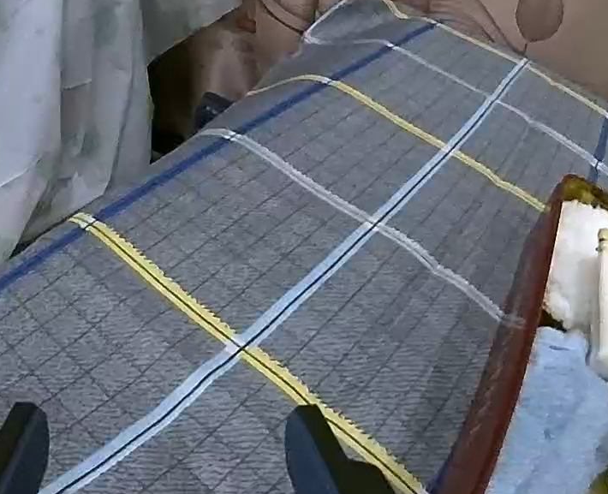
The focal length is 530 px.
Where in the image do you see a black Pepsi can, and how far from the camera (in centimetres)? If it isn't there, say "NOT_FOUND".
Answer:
NOT_FOUND
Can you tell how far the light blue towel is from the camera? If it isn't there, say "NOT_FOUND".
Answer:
17.4 cm
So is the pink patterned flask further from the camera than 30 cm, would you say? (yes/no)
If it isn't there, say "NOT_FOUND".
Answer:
NOT_FOUND
